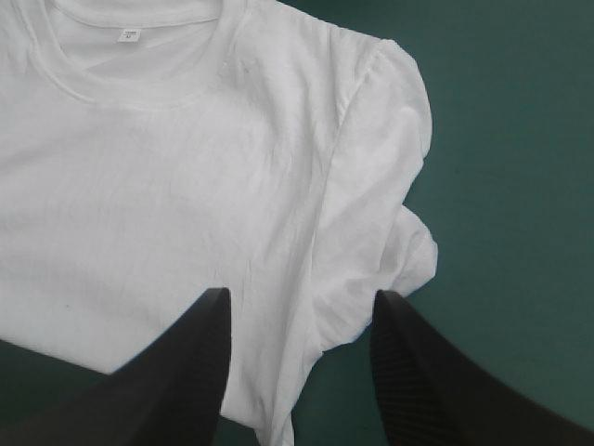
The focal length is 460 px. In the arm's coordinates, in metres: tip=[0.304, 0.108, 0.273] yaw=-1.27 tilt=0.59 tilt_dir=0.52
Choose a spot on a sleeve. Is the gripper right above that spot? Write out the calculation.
Sleeve: at (372, 245)
Where the gripper would land: (336, 311)
Error right in the image: about 0.023 m
Error up in the image: about 0.042 m
Image right, in the arm's axes = (cos(yaw), sin(yaw)) = (cos(-1.27), sin(-1.27)) = (0.296, -0.955)
Image up, in the arm's axes = (-sin(yaw), cos(yaw)) = (0.955, 0.296)
Move = error right * image right + error up * image up = 0.023 * (0.296, -0.955) + 0.042 * (0.955, 0.296) = (0.047, -0.010) m
Goal = tip + move = (0.304, 0.108) + (0.047, -0.010) = (0.351, 0.098) m
Distance to move = sqrt(0.047^2 + (-0.010)^2) = 0.048 m
Lined up (within 0.02 m)? 0.048 >= 0.02, so no
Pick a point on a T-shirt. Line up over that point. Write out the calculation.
T-shirt: at (195, 146)
Where the gripper would land: (336, 311)
Error right in the image: about -0.105 m
Error up in the image: about 0.116 m
Image right, in the arm's axes = (cos(yaw), sin(yaw)) = (cos(-1.27), sin(-1.27)) = (0.296, -0.955)
Image up, in the arm's axes = (-sin(yaw), cos(yaw)) = (0.955, 0.296)
Move = error right * image right + error up * image up = -0.105 * (0.296, -0.955) + 0.116 * (0.955, 0.296) = (0.080, 0.135) m
Goal = tip + move = (0.304, 0.108) + (0.080, 0.135) = (0.384, 0.243) m
Distance to move = sqrt(0.080^2 + 0.135^2) = 0.157 m
Lined up before moving (within 0.02 m)? 0.157 >= 0.02, so no
